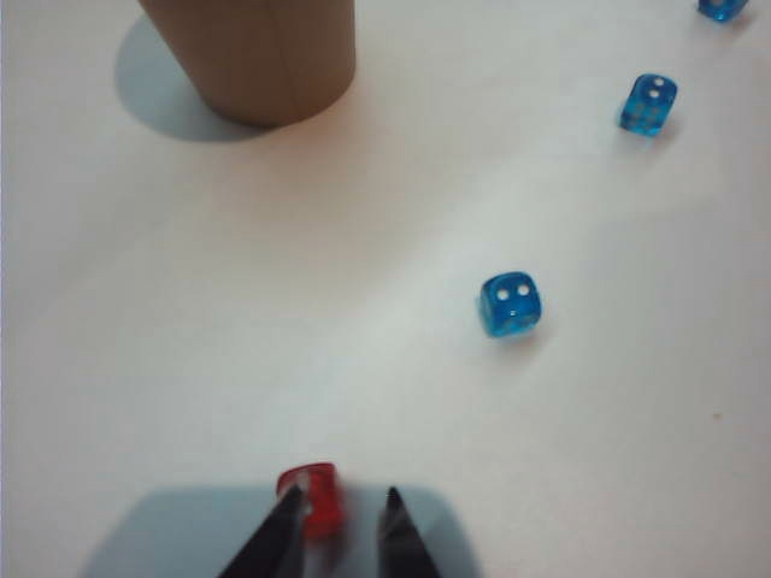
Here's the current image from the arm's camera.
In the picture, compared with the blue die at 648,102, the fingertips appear lower.
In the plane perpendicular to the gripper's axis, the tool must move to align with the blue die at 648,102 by 0.08 m to the right and 0.05 m up.
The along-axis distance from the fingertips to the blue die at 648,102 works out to 0.09 m.
